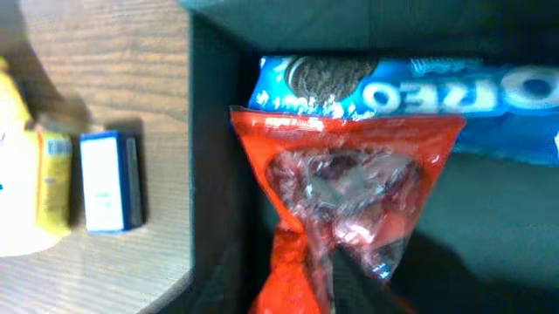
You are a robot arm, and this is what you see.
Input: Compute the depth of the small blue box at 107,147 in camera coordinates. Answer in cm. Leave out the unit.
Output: 21.1
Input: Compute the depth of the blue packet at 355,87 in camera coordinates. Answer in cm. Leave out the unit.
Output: 13.6
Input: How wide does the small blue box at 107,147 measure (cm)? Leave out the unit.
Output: 4.1
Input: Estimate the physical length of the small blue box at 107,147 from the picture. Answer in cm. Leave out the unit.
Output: 7.4
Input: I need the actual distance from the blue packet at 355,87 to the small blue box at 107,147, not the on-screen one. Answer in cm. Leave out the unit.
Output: 18.4
